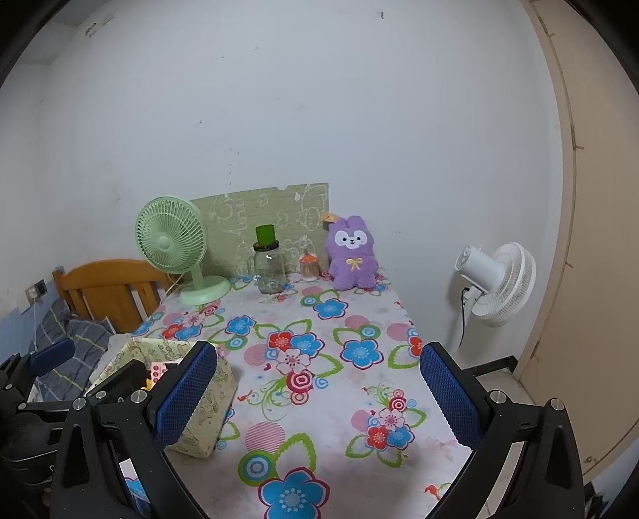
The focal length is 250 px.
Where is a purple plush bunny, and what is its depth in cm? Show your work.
Position in the image: (354, 253)
Edge pixels: (329, 257), (373, 251)
Apparent size = √((373 − 329)² + (257 − 251)²) = 44 px
Actual size ≈ 12.8 cm
Depth = focal length × actual size ÷ apparent size = 250 × 12.8 ÷ 44 = 72.7 cm
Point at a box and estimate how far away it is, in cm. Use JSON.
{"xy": [211, 403], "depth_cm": 28.4}
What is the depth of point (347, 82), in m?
0.577
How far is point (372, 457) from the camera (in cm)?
24.8
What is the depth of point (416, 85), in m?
0.568
